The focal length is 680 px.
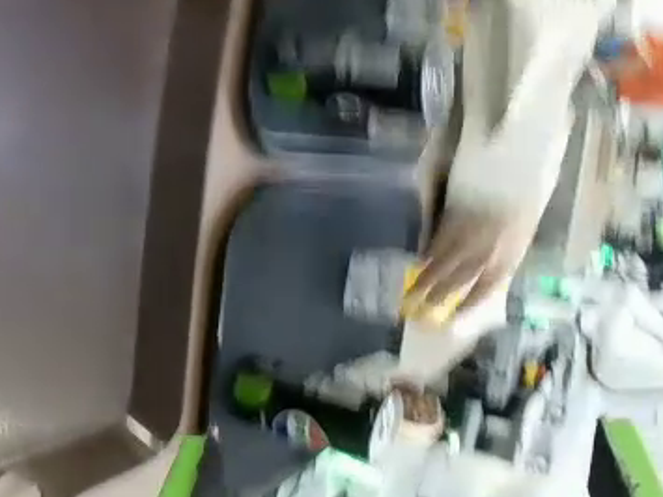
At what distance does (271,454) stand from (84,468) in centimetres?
23.0

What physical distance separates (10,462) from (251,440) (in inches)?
9.28

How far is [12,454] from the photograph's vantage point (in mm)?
309

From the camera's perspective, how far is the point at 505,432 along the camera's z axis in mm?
2382

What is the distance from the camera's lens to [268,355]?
1.698ft

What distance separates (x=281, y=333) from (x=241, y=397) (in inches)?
2.77

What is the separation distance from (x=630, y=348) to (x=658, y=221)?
52.21 inches

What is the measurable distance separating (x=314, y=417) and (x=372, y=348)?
257mm

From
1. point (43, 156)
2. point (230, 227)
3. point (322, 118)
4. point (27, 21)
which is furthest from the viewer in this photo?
point (322, 118)

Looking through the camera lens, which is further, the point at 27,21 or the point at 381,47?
the point at 381,47

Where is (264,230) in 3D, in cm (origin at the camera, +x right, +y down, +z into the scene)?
(-4.8, -1.2, 47.8)

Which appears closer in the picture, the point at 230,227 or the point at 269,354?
the point at 230,227

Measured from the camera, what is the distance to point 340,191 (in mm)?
566

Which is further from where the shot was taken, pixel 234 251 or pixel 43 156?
pixel 234 251

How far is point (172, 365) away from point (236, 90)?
174 mm

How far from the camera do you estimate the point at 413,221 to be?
725 mm

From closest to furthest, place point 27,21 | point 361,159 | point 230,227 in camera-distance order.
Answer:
point 27,21 < point 230,227 < point 361,159

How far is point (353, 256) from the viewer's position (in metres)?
0.615

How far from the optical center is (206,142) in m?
0.363

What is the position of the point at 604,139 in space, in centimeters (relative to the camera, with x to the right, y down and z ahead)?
(92.5, -36.8, 215.3)

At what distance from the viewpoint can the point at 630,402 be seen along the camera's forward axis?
2.248m

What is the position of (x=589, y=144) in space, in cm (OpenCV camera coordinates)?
(79.1, -31.6, 196.1)

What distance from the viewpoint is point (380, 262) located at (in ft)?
2.020
